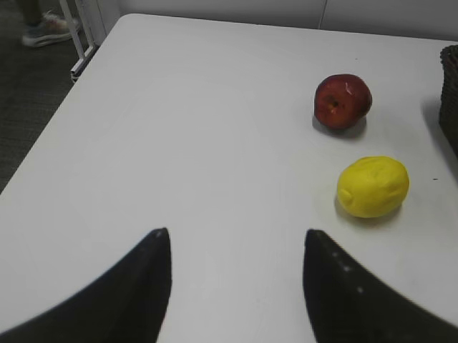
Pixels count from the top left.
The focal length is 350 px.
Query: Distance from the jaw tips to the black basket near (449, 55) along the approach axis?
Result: 34.3 cm
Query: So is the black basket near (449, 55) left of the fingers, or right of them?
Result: right
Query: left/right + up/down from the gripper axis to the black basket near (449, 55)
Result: 25.7 cm to the right, 4.0 cm up
